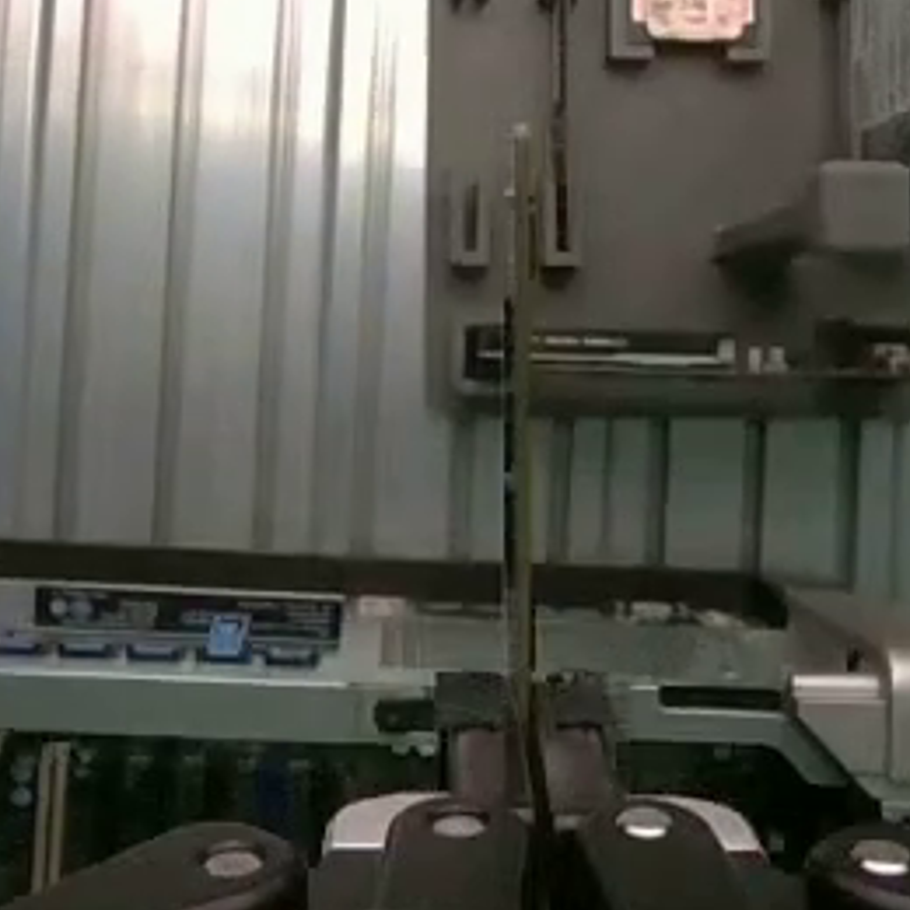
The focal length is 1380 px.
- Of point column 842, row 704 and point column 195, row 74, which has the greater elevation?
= point column 842, row 704
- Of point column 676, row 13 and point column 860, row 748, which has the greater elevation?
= point column 860, row 748
